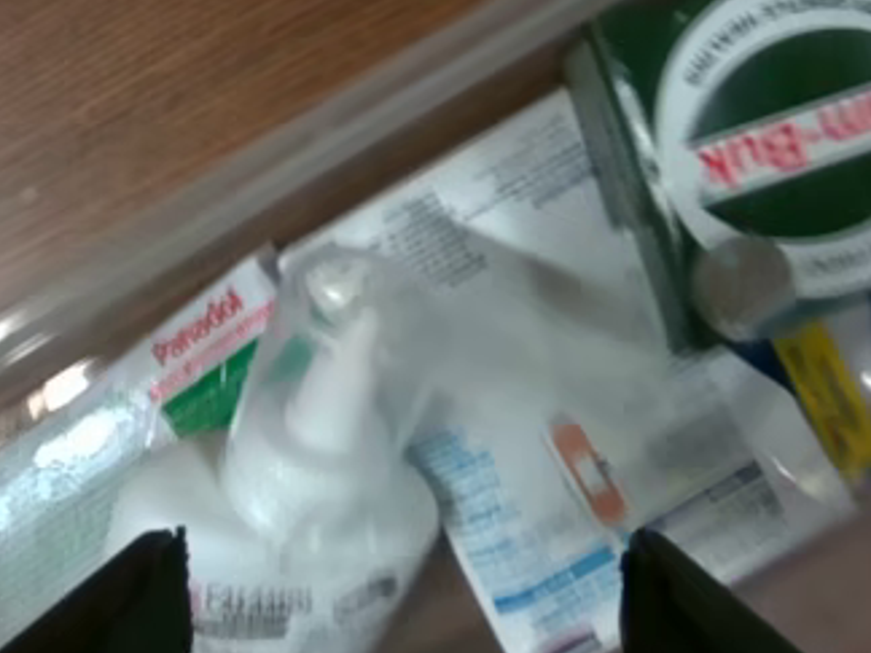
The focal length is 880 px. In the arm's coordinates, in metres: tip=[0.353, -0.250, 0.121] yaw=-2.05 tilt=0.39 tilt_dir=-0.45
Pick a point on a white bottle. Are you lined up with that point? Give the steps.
White bottle: at (297, 501)
Where the gripper would land: (413, 410)
Error right in the picture ≈ -0.021 m
Error up in the picture ≈ -0.013 m
Picture right, in the arm's axes = (cos(yaw), sin(yaw)) = (cos(-2.05), sin(-2.05)) = (-0.461, -0.887)
Picture up, in the arm's axes = (-sin(yaw), cos(yaw)) = (0.887, -0.461)
Move = error right × picture right + error up × picture up = -0.021 × (-0.461, -0.887) + (-0.013) × (0.887, -0.461) = (-0.002, 0.025) m
Goal = tip + move = (0.353, -0.250) + (-0.002, 0.025) = (0.351, -0.225) m
Length of the move = √((-0.002)² + 0.025²) = 0.025 m
Lined up (within 0.02 m)? 0.025 ≥ 0.02, so no
